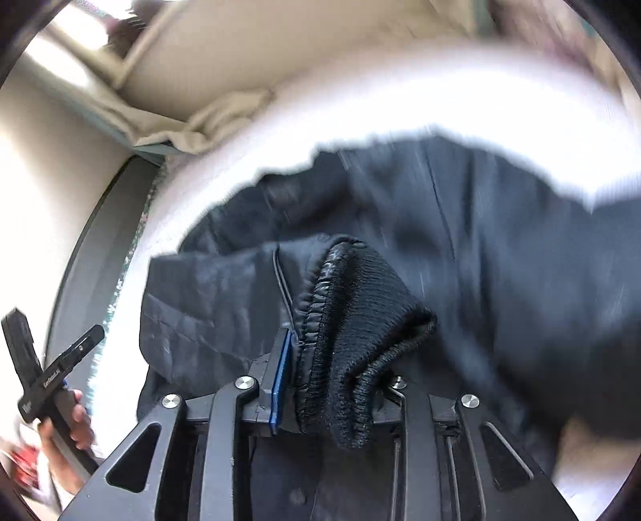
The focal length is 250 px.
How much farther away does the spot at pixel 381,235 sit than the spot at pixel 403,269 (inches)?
1.1 in.
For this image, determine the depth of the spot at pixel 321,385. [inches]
3.5 in.
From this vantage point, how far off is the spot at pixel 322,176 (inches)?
10.3 in.
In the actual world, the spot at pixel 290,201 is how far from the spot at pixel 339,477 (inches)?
11.4 in.
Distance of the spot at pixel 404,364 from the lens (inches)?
5.3 in.
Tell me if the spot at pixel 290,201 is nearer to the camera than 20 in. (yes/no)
Yes.
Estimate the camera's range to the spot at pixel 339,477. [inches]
4.7 in.
